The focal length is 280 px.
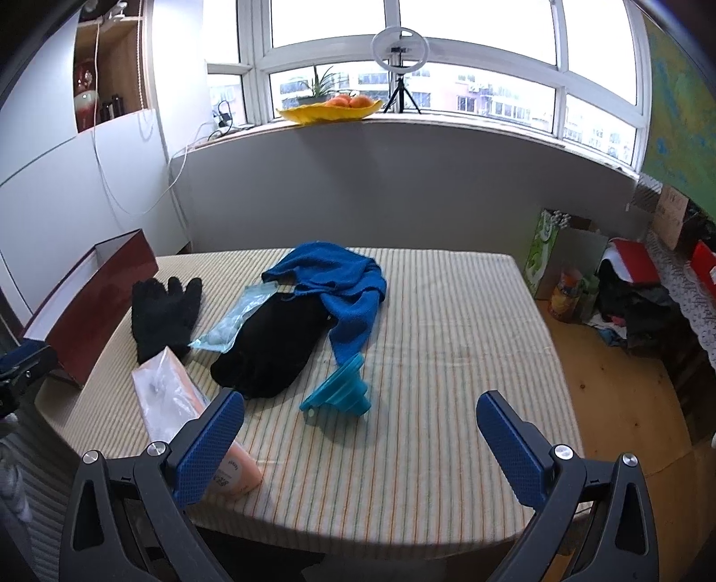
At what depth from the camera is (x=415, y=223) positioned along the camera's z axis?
71.3 centimetres

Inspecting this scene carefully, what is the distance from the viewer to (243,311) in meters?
0.315

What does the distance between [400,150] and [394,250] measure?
1.088 ft

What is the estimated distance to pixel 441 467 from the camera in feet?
0.645

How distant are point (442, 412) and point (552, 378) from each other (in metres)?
0.137

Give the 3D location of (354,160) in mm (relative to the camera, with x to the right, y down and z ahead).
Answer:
(-10, -378, 618)

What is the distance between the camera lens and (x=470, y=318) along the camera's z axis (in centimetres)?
32.0

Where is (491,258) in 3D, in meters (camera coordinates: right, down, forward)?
(0.217, -0.088, 0.413)

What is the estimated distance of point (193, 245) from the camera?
0.841m

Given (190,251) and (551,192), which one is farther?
(190,251)

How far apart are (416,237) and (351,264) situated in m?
0.409

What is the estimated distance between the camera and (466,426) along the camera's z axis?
22.1cm

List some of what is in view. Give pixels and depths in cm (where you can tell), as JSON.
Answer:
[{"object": "black fuzzy glove", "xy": [164, 313], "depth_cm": 32.2}, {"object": "blue collapsible funnel", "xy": [338, 389], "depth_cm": 21.1}, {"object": "open dark-red box", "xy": [90, 308]}, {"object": "orange wrapped pack", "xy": [193, 411]}, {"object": "crumpled blue cloth", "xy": [339, 281], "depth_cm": 34.0}]

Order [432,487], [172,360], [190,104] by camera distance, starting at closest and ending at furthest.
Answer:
1. [172,360]
2. [432,487]
3. [190,104]

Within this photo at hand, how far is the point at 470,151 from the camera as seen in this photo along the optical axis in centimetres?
55.9

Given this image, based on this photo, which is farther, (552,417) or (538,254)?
(538,254)

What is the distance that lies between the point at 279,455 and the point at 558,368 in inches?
11.93

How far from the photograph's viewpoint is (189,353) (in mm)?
302
